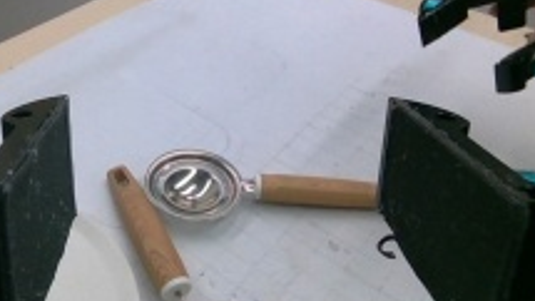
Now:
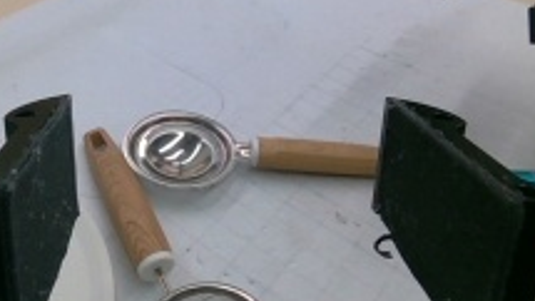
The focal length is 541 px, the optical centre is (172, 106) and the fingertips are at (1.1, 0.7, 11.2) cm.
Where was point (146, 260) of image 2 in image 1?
[167, 284]
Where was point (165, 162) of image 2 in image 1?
[180, 197]
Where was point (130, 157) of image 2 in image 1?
[150, 193]
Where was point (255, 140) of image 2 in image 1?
[258, 177]
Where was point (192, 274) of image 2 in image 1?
[206, 296]
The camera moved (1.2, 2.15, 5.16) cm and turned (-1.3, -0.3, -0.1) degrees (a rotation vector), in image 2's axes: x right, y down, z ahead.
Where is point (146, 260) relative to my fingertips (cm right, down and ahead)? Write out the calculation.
Same point in image 1: (167, 284)
Lens distortion: small
Corrected for the turn = (167, 284) rotated by (1.3, 0.3, 0.1) degrees = (170, 270)
Disparity in x = 170 - 146 = 24 px
Pixels from centre = 170 - 172 = -2 px
Depth = (focal length × move right - pixels from centre × move ahead) / disparity = (541 × 1.2 - (-2) × 5.16) / 24 = (649.2 - (-10.32)) / 24 = 659.52 / 24 = 27.5 cm
Right of the camera = (x - centre x) × depth / focal length = (146 - 172) × 27.5 / 541 = -1.3 cm
Down from the camera = (y - centre y) × depth / focal length = (260 - 106) × 27.5 / 541 = 7.8 cm
From the fingertips = (right, down, depth) - fingertips = (-1.3, 7.8, 27.5) - (1.1, 0.7, 11.2) = (-2.4, 7.1, 16.3) cm
Is that point where the fingertips would close? no
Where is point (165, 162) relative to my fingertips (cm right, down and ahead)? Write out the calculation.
Same point in image 1: (180, 197)
Lens distortion: small
Corrected for the turn = (180, 197) rotated by (1.3, 0.3, 0.1) degrees = (183, 184)
Disparity in y = 184 - 162 = 22 px
Pixels from centre = 184 - 106 = 78 px
Depth = (focal length × move down - pixels from centre × move ahead) / disparity = (541 × 2.15 - 78 × 5.16) / 22 = (1163.15 - 402.48) / 22 = 760.67 / 22 = 34.6 cm
Right of the camera = (x - centre x) × depth / focal length = (165 - 172) × 34.6 / 541 = -0.4 cm
Down from the camera = (y - centre y) × depth / focal length = (162 - 106) × 34.6 / 541 = 3.6 cm
From the fingertips = (right, down, depth) - fingertips = (-0.4, 3.6, 34.6) - (1.1, 0.7, 11.2) = (-1.5, 2.9, 23.4) cm
Is that point where the fingertips would close? no
